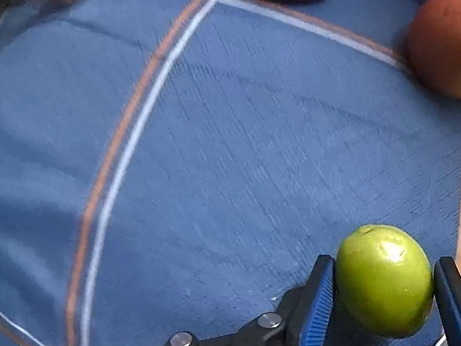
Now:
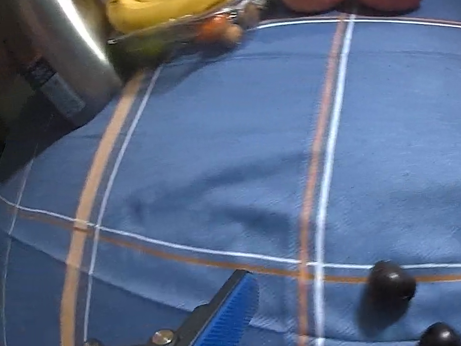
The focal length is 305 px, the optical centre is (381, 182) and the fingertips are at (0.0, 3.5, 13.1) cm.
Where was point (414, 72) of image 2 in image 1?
[258, 114]
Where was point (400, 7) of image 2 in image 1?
out of view
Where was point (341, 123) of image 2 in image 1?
[126, 178]
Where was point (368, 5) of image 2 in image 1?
out of view
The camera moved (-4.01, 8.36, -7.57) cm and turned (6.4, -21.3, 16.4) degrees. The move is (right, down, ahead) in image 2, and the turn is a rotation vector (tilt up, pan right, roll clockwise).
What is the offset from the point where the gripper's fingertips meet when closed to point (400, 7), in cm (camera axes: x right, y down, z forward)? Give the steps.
In image 1: out of view, so can't triangulate
Estimated depth ~ 26.4 cm
Right of the camera ~ 1.9 cm
Down from the camera ~ -17.2 cm
From the fingertips = (right, down, depth) - fingertips = (1.9, -17.2, 26.4) - (0.0, 3.5, 13.1) = (1.9, -20.7, 13.3) cm
Between the fingers? no
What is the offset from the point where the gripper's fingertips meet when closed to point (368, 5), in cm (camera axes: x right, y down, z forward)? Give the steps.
In image 1: out of view, so can't triangulate
Estimated depth ~ 26.8 cm
Right of the camera ~ -1.3 cm
Down from the camera ~ -17.8 cm
From the fingertips = (right, down, depth) - fingertips = (-1.3, -17.8, 26.8) - (0.0, 3.5, 13.1) = (-1.3, -21.3, 13.7) cm
Between the fingers? no
